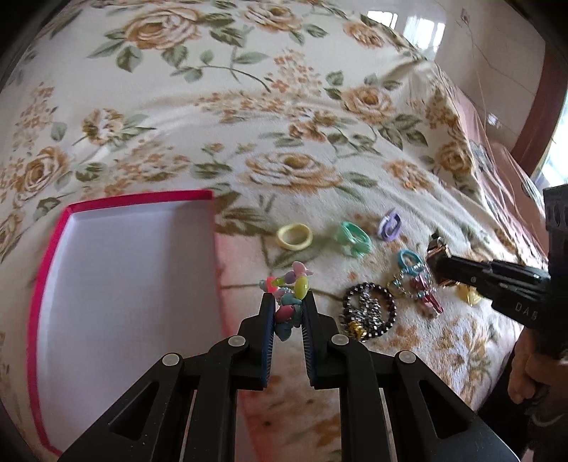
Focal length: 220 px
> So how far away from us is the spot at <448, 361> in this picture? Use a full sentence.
Seen from the camera, the spot at <448, 361> lies at a depth of 177 mm.
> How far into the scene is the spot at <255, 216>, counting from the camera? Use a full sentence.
Measured from the camera, the spot at <255, 216> is 282 mm away.
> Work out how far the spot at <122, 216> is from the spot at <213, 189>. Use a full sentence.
The estimated distance from the spot at <213, 189> to the spot at <122, 216> is 138 mm.
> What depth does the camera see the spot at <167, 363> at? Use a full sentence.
The picture puts the spot at <167, 363> at a depth of 62 mm.
